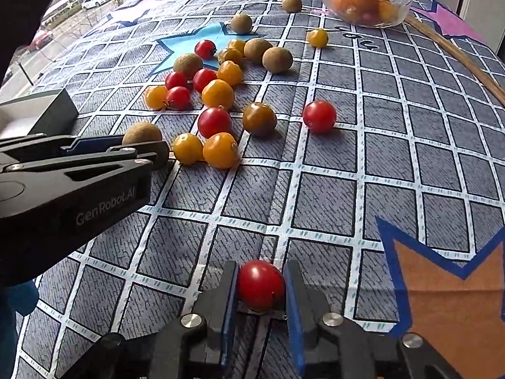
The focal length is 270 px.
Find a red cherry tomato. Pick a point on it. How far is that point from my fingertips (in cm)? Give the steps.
Where the fingertips would meet: at (261, 276), depth: about 12.9 cm
Red cherry tomato: at (260, 284), depth: about 10.7 cm
Ahead = object depth - fingertip depth = 10.7 - 12.9 = -2.2 cm
Right of the fingertips: about -0.1 cm
Down from the fingertips: about -0.3 cm
Straight-line distance = sqrt(ahead^2 + right^2 + down^2) = sqrt((-2.2)^2 + (-0.1)^2 + (-0.3)^2) = 2.2 cm
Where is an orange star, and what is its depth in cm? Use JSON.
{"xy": [457, 310], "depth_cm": 10.5}
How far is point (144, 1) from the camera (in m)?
0.424
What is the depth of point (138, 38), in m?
0.297
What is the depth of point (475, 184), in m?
0.142
